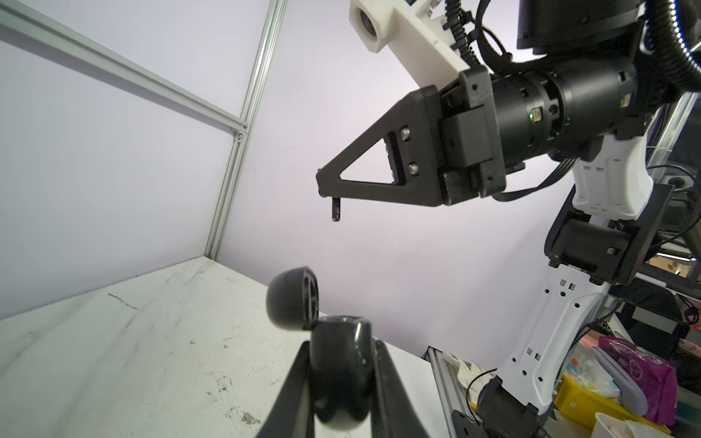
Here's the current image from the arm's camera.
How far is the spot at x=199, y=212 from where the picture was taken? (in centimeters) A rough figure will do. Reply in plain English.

The spot at x=199, y=212 is at a depth of 71 cm.

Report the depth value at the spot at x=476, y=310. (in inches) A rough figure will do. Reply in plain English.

Relative to the camera, the spot at x=476, y=310 sits at a depth of 27 in.

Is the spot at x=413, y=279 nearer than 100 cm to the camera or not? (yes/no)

yes

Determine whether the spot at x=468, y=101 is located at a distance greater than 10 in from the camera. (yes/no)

no

